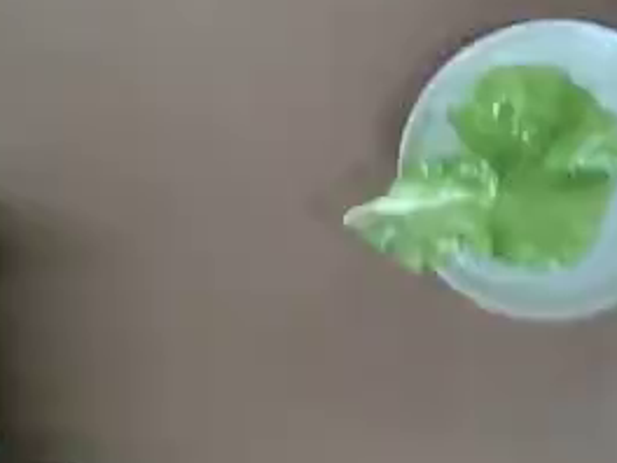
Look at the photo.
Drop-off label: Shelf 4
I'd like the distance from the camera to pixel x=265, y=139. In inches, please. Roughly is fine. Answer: approx. 22 inches
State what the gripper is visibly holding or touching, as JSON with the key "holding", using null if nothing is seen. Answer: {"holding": null}
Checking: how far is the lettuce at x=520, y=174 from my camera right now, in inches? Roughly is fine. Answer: approx. 21 inches
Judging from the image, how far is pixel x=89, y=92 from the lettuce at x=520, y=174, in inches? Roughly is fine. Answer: approx. 10 inches
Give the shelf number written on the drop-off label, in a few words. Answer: Shelf 4
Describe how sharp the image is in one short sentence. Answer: The image is blurry and low in detail.
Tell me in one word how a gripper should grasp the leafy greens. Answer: Gently
